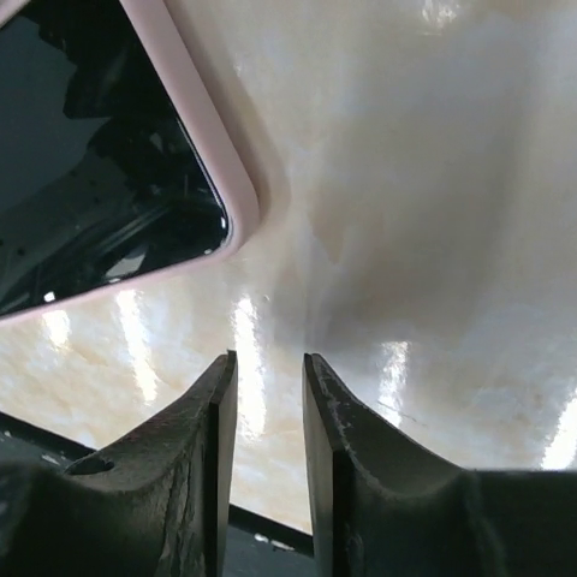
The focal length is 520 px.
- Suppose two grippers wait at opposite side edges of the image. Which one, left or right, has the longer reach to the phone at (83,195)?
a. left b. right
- b.
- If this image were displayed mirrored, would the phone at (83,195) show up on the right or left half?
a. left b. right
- b.
